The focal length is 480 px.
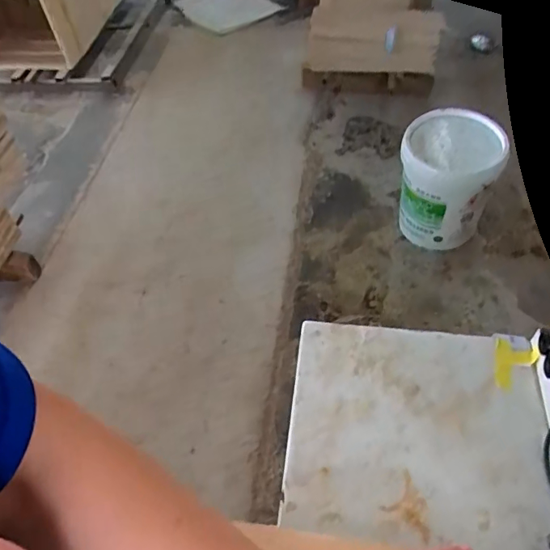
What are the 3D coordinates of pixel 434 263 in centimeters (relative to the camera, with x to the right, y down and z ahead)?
(53.6, -3.9, 162.0)

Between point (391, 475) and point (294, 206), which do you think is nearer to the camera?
point (391, 475)

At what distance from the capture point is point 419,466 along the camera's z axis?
448mm

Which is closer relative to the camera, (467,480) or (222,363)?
(467,480)

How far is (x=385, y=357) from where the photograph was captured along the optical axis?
20.30 inches

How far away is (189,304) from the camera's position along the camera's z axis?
5.125 feet

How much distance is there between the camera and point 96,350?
145.6 cm

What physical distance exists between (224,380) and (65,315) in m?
0.561

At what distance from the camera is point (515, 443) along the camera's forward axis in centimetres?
45.6

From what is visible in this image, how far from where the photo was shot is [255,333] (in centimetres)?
149.5

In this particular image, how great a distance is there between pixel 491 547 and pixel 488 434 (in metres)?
0.098

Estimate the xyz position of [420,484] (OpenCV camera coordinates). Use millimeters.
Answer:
(133, 191, 439)

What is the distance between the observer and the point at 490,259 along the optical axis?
162.4cm

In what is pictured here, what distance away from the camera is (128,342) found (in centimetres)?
151.0

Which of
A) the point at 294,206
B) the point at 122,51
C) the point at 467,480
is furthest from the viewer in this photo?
the point at 122,51

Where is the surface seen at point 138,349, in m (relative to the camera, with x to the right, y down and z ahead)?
(-0.418, 0.229, 1.480)

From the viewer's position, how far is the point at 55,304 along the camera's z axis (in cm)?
155.1

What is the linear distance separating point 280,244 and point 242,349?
418 millimetres

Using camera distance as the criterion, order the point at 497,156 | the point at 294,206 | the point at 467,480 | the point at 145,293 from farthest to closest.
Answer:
the point at 294,206, the point at 145,293, the point at 497,156, the point at 467,480

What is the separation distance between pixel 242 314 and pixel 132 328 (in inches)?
13.99

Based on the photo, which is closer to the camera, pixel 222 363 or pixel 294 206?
pixel 222 363

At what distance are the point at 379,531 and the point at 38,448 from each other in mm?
302

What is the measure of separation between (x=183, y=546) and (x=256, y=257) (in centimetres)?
137.1
